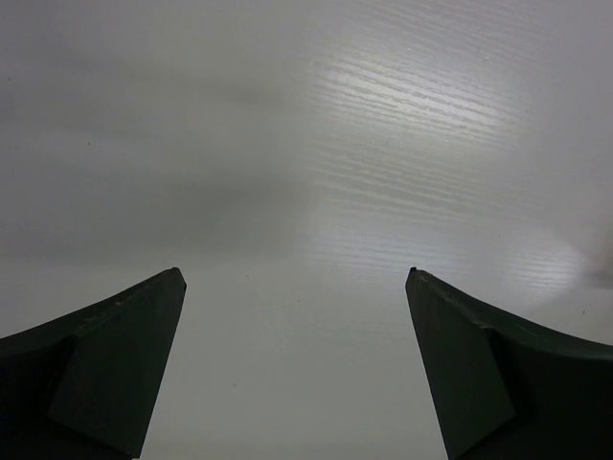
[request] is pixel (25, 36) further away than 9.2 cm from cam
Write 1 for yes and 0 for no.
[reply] 1
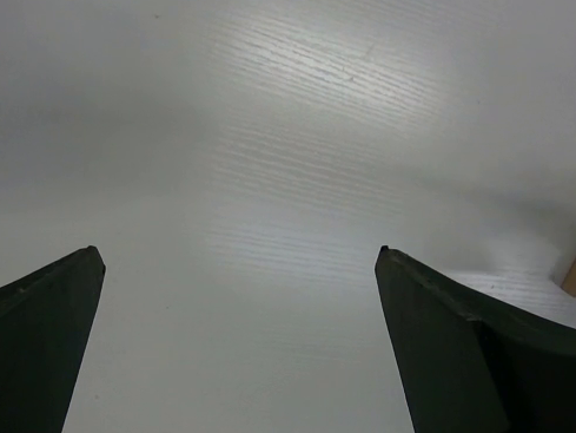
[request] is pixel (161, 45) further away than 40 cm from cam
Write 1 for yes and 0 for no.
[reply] 0
